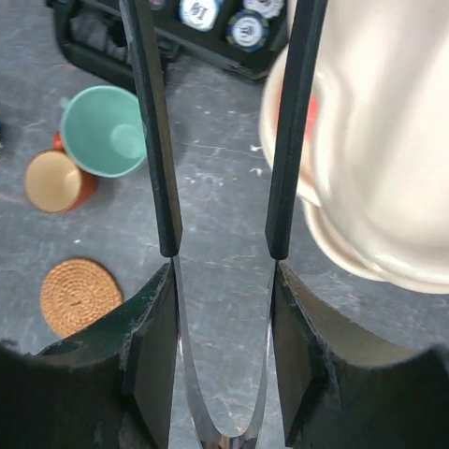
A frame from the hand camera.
> The smaller brown cup at column 60, row 186: how wide? Answer in a sentence.
That'd be about 6.8 centimetres.
> So how far away from us is the smaller brown cup at column 60, row 186 in this picture? Answer in a sentence.
It's 40.5 centimetres away.
> Length of the straight line joining the smaller brown cup at column 60, row 186 and the teal cup at column 102, row 130? Answer in a sentence.
The distance is about 7.7 centimetres.
